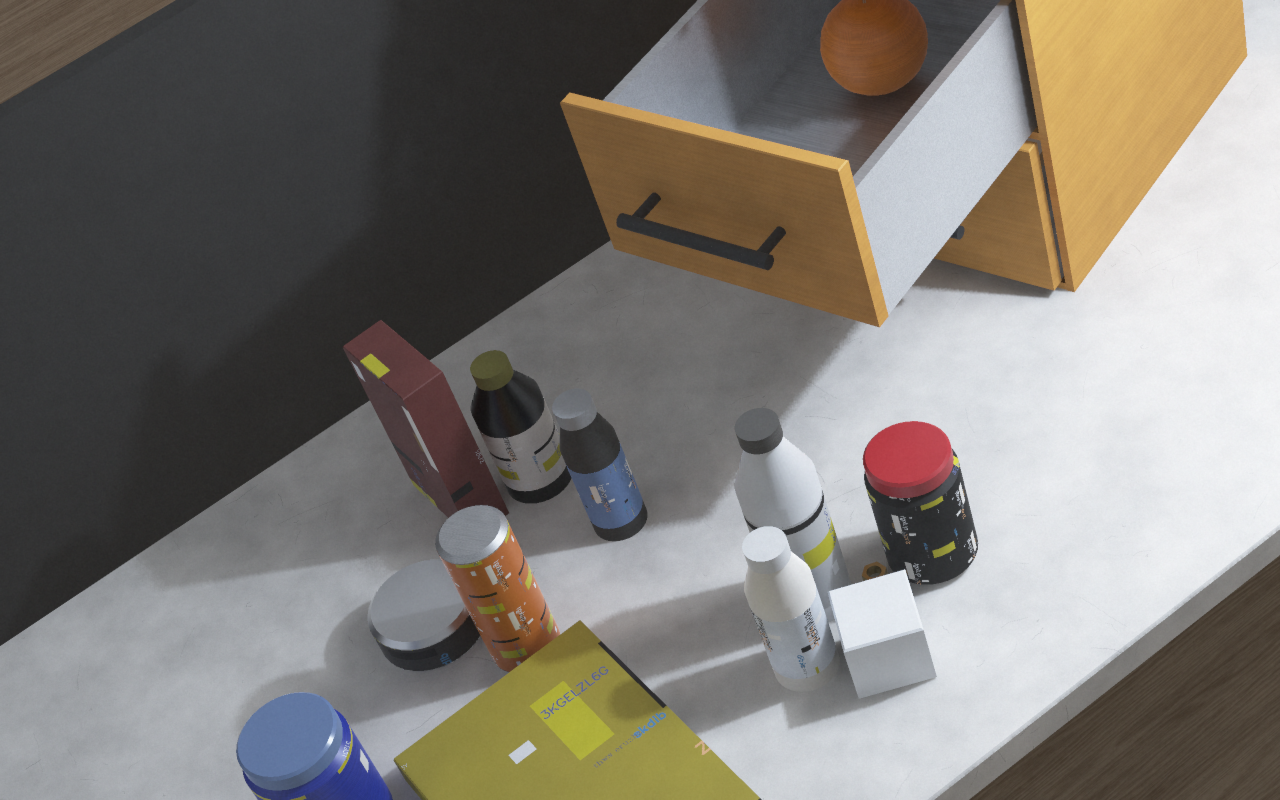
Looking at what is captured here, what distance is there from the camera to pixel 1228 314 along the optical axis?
1.599m

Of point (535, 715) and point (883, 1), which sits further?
point (883, 1)

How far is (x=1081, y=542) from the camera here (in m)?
1.485

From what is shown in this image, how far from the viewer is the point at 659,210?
4.973 feet

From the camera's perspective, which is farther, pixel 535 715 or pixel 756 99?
pixel 756 99

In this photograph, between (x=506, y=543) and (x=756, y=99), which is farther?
(x=756, y=99)

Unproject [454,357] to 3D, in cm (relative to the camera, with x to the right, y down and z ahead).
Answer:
(-15.8, -3.6, 180.5)

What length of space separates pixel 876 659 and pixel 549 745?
23.2 centimetres

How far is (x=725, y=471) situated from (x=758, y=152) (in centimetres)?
31.8

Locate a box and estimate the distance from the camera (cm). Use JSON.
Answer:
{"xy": [422, 421], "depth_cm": 155.8}

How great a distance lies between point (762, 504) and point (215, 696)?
47.4 cm

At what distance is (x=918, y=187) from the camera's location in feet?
4.752

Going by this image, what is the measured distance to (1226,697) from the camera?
2393mm

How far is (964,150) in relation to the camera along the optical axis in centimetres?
148.5

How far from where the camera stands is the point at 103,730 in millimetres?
1612

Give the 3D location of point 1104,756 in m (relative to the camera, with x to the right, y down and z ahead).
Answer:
(0.523, 0.402, 2.383)

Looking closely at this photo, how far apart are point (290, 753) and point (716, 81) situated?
1.968 feet

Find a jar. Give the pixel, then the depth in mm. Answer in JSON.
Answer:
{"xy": [306, 753], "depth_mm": 1396}

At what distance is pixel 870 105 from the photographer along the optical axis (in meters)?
1.626
